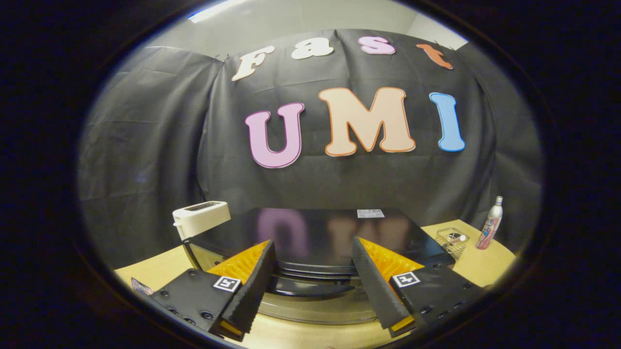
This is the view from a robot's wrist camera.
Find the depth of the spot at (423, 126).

0.493 meters.

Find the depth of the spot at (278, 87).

0.619 meters.

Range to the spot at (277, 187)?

0.664 meters.

